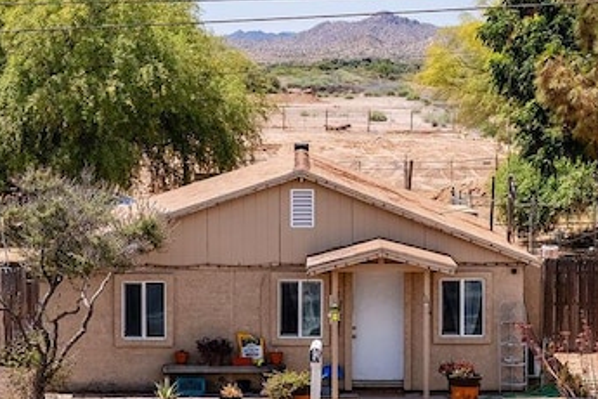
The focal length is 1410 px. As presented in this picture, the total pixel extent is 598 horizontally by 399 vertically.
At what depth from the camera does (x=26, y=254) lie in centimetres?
2080

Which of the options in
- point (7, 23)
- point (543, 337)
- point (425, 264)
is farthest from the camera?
point (7, 23)

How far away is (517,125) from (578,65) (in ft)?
23.4

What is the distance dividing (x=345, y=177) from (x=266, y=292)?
10.7 ft

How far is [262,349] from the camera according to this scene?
2354cm

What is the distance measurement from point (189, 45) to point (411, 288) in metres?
15.1

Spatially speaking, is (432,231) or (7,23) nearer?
(432,231)

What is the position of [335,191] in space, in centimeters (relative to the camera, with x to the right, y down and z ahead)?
(61, -13, 2366)

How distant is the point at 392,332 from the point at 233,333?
2709mm

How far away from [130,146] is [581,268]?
12700 millimetres

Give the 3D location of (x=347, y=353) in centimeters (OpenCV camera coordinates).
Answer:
(82, 260, 2385)

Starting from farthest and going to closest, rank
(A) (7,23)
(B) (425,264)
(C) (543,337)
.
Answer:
(A) (7,23) > (C) (543,337) > (B) (425,264)

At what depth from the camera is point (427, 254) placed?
906 inches

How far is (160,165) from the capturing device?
124 feet

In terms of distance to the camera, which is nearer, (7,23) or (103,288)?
(103,288)

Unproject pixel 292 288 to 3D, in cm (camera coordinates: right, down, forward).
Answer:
(-12, 152, 2387)

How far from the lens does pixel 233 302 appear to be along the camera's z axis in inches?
937

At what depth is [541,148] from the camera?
35.4 metres

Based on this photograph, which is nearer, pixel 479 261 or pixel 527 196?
pixel 479 261

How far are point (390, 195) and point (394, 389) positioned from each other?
3711mm

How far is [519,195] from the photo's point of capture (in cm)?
3924

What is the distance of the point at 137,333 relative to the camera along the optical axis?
2383cm

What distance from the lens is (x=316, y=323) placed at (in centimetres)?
2383
